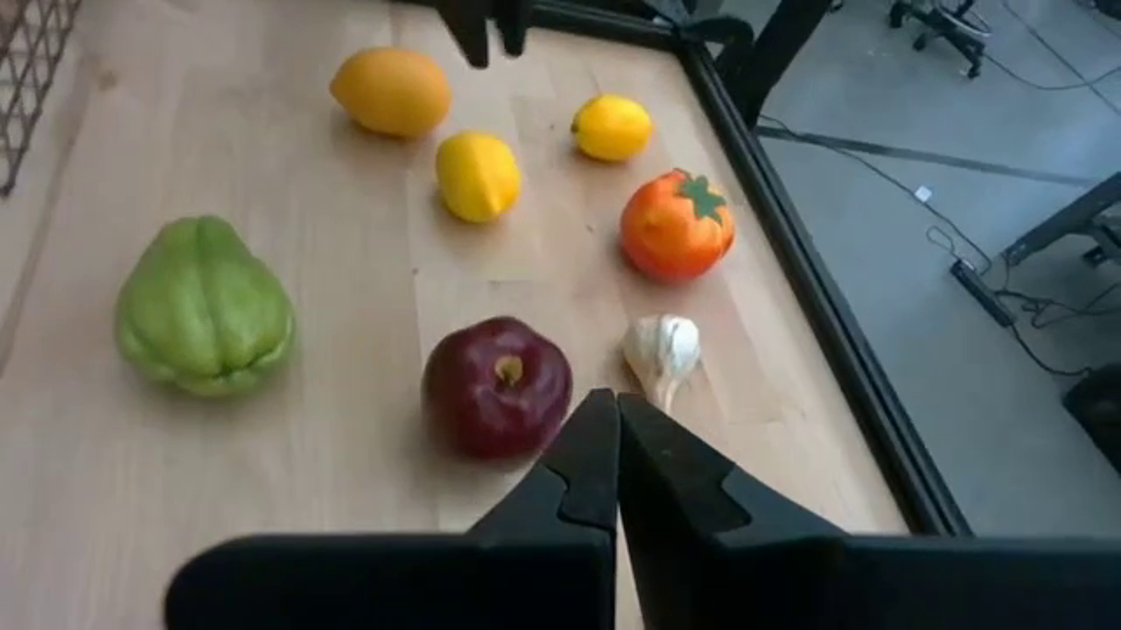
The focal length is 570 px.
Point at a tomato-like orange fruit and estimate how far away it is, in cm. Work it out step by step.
Position in the image: (678, 224)
Edge pixels: (634, 264), (715, 192)
Apparent size = sqrt((715 - 634)^2 + (264 - 192)^2) = 108 px
Real size: about 7.6 cm
Depth = focal length * real size / apparent size = 570 * 7.6 / 108 = 40.1 cm
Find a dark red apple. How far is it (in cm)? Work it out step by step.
Position in the image: (496, 370)
Edge pixels: (429, 416), (568, 364)
Apparent size = sqrt((568 - 429)^2 + (416 - 364)^2) = 148 px
Real size: about 6.7 cm
Depth = focal length * real size / apparent size = 570 * 6.7 / 148 = 25.8 cm
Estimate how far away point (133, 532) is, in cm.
24.0
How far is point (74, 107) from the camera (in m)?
0.348
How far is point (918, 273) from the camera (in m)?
2.088
